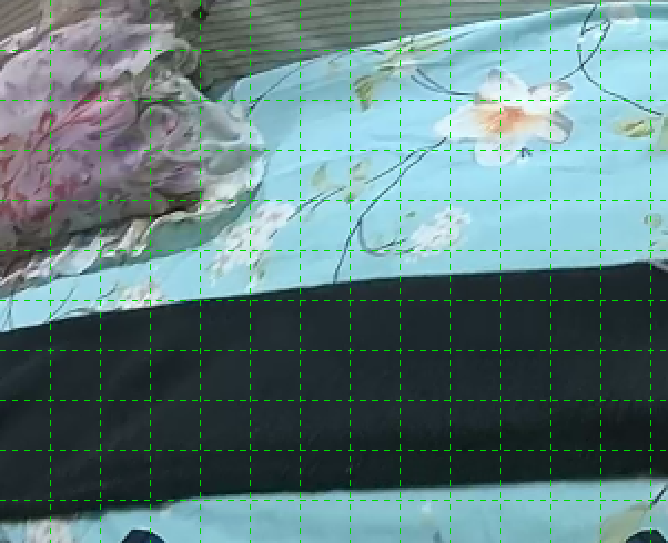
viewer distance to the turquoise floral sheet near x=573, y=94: 14 inches.
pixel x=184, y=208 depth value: 16 inches.
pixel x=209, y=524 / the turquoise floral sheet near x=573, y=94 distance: 14 inches.
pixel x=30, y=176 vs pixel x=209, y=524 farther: Pixel x=30, y=176.
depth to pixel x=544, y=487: 7 inches.
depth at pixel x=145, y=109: 16 inches.
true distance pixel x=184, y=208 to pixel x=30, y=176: 6 inches.
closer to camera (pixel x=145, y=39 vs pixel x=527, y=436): Pixel x=527, y=436.
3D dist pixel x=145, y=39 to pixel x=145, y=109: 3 inches.
